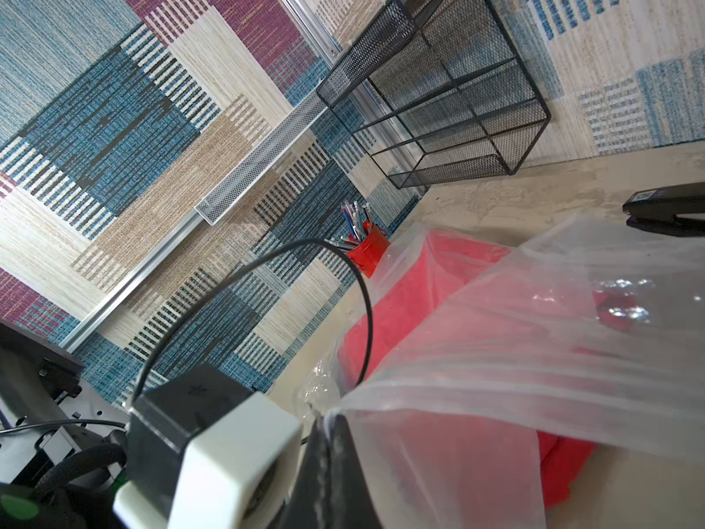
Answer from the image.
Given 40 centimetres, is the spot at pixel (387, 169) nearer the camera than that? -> no
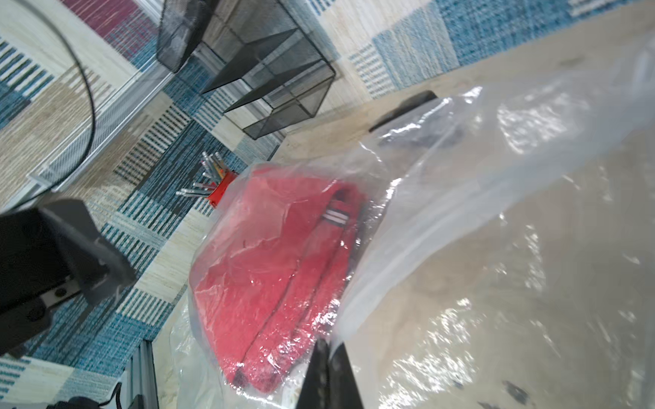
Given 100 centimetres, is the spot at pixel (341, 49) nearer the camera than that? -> yes
